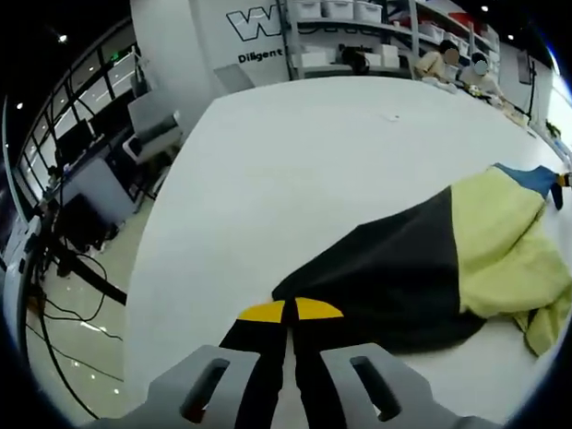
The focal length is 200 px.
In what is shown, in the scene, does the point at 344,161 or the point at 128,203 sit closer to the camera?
the point at 344,161

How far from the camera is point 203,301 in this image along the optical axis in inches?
5.91

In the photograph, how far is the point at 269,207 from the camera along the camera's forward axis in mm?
214

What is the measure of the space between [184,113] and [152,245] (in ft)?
7.188

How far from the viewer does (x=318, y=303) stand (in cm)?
9.9

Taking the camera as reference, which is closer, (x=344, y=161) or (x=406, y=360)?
(x=406, y=360)

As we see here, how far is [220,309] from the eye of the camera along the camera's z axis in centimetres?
14.4

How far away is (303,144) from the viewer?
299mm

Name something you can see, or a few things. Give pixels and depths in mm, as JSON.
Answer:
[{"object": "white table", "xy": [293, 158], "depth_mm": 274}]

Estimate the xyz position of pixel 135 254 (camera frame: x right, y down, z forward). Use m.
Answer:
(-1.137, 0.302, 1.131)

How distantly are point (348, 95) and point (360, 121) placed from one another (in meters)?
0.229

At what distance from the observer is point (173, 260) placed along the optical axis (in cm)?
18.4

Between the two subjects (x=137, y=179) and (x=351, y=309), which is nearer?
(x=351, y=309)

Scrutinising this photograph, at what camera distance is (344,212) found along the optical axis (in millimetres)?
193

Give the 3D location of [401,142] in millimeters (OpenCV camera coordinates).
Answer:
(194, -120, 271)

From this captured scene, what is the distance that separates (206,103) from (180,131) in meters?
0.600

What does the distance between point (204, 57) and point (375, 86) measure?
1.955 m

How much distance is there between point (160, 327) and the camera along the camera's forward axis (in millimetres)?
133
